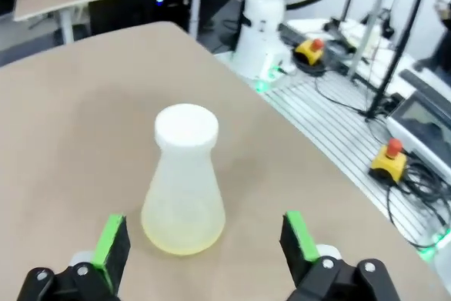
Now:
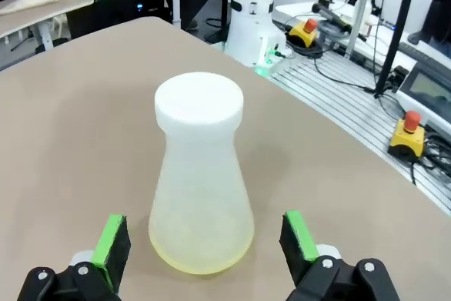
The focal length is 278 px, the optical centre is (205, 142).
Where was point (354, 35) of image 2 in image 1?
[357, 58]
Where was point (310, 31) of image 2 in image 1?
[316, 51]
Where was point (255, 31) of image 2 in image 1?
[262, 47]
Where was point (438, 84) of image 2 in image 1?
[432, 114]
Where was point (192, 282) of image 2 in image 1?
[171, 258]
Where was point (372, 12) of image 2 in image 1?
[384, 34]
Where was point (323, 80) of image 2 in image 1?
[320, 99]
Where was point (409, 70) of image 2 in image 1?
[406, 97]
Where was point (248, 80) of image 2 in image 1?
[244, 96]
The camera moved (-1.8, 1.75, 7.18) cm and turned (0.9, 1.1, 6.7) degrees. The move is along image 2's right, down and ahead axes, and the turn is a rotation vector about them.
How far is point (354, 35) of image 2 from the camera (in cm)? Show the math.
Same point in image 1: (357, 58)
Lens distortion: too large to triangulate
Depth by eye ~ 80.2 cm
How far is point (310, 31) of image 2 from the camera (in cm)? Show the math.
Same point in image 1: (316, 51)
Lens distortion: too large to triangulate
Depth by eye ~ 83.3 cm
